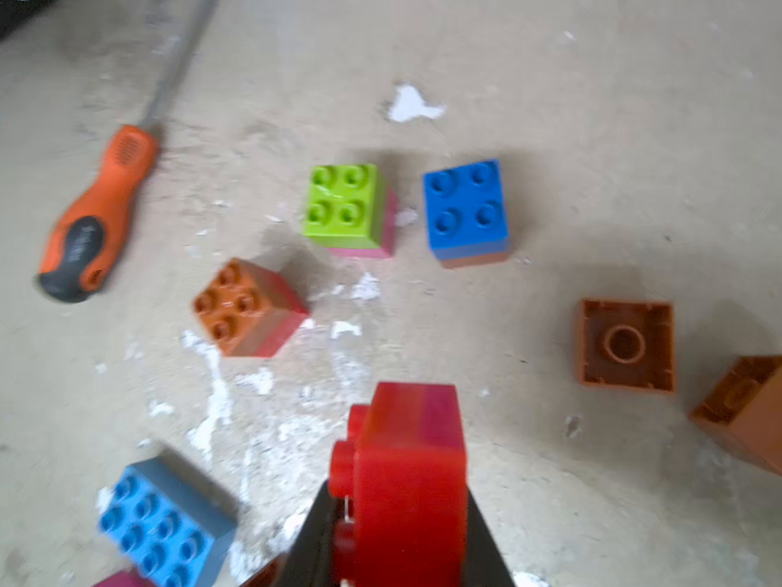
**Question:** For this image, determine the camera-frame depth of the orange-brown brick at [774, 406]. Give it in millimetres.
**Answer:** Depth: 127 millimetres.

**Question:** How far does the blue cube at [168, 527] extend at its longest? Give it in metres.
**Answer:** It's 0.065 metres long.

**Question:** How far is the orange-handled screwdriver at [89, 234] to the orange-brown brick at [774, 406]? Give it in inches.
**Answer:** It comes to 12.8 inches.

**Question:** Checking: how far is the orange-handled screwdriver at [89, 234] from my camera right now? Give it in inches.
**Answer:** 9.3 inches.

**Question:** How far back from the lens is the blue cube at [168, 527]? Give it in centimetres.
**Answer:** It's 19.3 centimetres away.

